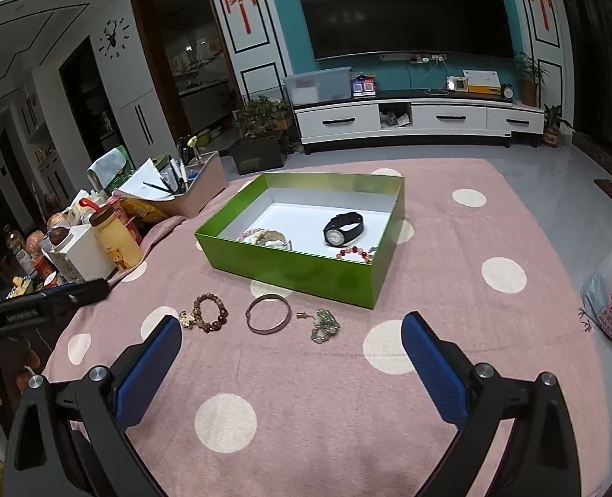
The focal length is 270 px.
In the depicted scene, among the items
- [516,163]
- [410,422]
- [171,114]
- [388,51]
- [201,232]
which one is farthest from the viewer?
[171,114]

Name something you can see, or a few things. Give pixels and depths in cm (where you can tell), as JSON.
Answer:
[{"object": "green box", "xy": [297, 267], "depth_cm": 31.5}, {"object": "beaded bracelet", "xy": [208, 312]}]

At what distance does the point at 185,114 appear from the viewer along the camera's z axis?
246.7 cm

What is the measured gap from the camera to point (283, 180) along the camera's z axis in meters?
0.498

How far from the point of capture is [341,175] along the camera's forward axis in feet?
1.432

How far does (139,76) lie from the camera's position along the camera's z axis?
1.923 meters

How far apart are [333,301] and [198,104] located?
11.403 feet

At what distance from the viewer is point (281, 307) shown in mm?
338

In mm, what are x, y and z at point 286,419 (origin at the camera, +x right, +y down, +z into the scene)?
(-17, 167, 222)

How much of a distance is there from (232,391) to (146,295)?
0.261 m

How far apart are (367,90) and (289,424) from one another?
197.4cm

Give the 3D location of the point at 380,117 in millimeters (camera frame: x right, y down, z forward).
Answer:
(548, -936, 1698)

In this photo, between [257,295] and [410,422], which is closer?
[410,422]

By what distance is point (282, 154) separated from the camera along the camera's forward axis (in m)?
1.888

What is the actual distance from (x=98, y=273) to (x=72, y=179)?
11.265 feet

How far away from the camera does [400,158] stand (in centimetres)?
165.8

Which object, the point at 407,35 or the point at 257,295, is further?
the point at 407,35

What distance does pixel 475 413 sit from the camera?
0.165 feet
